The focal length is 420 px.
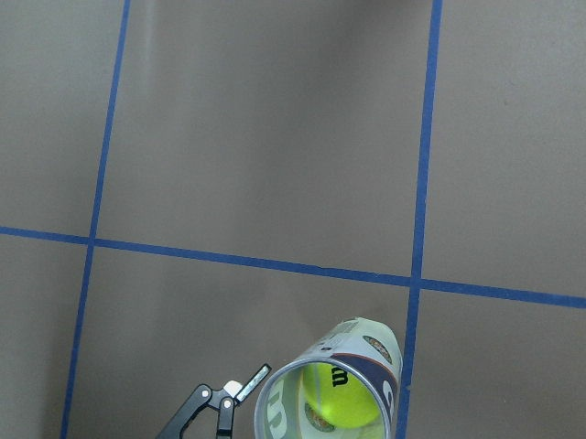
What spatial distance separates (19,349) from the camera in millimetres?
559

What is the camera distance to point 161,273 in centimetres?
51.0

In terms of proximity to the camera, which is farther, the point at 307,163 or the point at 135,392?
the point at 135,392

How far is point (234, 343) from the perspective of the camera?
47.5 centimetres

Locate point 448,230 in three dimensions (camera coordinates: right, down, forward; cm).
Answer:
(15.5, 1.3, 42.4)

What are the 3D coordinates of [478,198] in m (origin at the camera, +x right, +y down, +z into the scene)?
(0.184, -0.020, 0.419)

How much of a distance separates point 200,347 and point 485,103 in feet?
1.327

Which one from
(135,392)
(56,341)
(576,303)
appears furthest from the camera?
(56,341)

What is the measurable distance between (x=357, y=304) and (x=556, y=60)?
311 mm

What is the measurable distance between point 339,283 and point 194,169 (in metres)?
0.221

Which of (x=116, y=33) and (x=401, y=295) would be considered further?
(x=116, y=33)

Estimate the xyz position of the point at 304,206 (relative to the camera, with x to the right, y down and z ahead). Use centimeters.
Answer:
(1.2, -1.3, 46.9)

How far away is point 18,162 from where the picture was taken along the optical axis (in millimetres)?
591

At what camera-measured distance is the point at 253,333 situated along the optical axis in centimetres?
47.1

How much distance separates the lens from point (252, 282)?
477 mm

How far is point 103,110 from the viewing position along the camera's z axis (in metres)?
0.558

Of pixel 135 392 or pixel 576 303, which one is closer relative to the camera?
pixel 576 303

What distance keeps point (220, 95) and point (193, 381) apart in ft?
1.111

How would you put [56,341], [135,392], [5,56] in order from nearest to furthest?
[135,392] < [56,341] < [5,56]

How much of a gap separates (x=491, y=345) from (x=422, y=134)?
0.219m

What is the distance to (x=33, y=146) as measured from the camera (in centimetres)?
58.6

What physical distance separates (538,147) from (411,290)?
185mm

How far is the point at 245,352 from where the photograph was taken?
1.545ft
